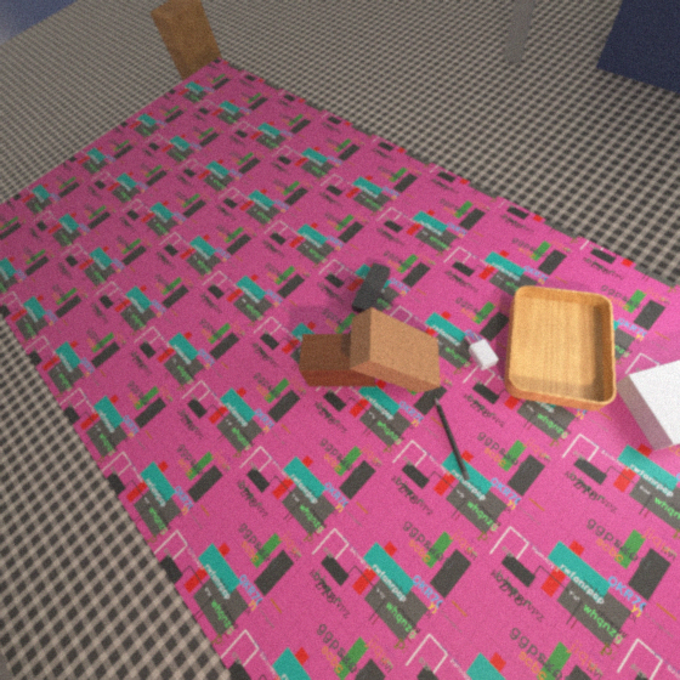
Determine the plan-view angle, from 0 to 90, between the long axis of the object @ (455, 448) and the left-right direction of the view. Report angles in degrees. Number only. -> 76
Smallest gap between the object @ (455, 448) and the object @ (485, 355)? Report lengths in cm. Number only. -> 8.1
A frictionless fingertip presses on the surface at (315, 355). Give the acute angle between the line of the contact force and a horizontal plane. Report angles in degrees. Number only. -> 90
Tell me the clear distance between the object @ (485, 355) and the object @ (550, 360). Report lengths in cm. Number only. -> 1.4
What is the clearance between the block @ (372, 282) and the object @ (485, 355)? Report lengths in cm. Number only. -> 15.8
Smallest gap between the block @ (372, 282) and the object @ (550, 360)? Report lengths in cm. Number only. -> 20.4
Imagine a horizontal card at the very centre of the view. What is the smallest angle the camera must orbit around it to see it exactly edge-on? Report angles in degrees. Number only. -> 62
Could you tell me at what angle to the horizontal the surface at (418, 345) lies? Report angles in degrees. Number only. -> 46
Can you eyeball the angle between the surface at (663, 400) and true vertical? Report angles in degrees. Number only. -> 90
